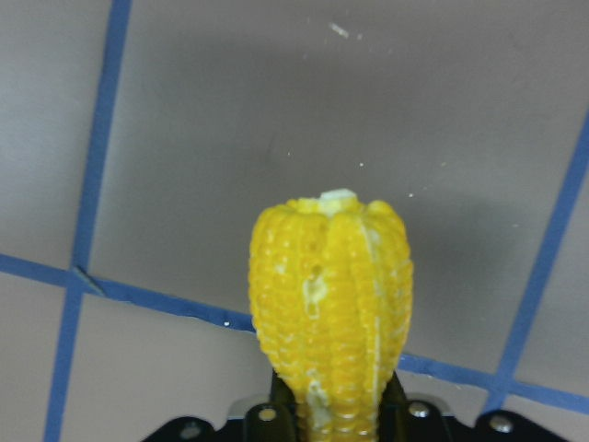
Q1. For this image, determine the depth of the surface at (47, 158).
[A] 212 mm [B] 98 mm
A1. A

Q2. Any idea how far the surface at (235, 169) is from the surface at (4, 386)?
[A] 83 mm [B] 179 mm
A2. B

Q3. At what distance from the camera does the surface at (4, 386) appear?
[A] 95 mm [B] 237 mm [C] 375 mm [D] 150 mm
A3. B

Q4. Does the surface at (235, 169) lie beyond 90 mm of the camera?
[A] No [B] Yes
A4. B

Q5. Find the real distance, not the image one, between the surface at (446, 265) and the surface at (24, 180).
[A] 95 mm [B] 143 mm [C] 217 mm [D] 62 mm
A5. C

